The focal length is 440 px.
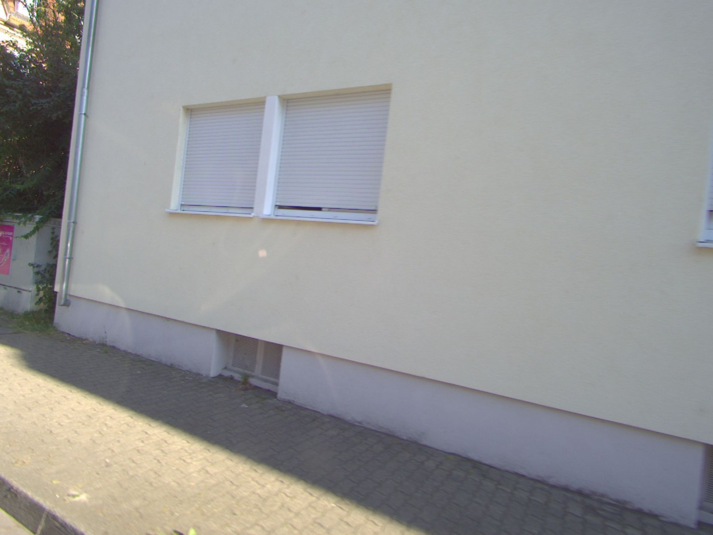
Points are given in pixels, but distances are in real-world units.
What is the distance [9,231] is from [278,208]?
5.90 meters

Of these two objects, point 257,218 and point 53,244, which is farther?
point 53,244

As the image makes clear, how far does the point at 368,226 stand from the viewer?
4.17 meters

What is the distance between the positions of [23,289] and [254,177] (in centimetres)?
515

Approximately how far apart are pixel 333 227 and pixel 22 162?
769cm

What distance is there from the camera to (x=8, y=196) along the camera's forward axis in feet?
25.4

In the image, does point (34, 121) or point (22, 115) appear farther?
point (22, 115)

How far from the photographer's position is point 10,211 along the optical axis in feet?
25.5

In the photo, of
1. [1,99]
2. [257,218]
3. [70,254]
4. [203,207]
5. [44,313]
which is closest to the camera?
[257,218]

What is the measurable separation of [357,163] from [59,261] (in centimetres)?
588

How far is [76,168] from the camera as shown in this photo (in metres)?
6.32

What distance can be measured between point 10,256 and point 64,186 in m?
1.46

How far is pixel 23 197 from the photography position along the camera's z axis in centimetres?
928

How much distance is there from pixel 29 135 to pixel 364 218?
24.7 feet

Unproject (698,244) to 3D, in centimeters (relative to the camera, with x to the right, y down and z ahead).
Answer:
(232, -15, 300)

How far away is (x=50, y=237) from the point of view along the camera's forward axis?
740cm

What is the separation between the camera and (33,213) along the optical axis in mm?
7933

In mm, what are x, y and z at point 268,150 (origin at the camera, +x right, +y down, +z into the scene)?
(-961, -1217, 4819)

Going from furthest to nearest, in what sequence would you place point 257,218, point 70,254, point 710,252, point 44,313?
point 44,313 → point 70,254 → point 257,218 → point 710,252

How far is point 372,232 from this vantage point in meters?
4.18

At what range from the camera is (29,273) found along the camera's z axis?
7282mm

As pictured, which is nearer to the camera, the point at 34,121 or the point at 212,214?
the point at 212,214

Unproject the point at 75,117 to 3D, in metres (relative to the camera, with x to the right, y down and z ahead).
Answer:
(-4.22, -2.17, 6.64)
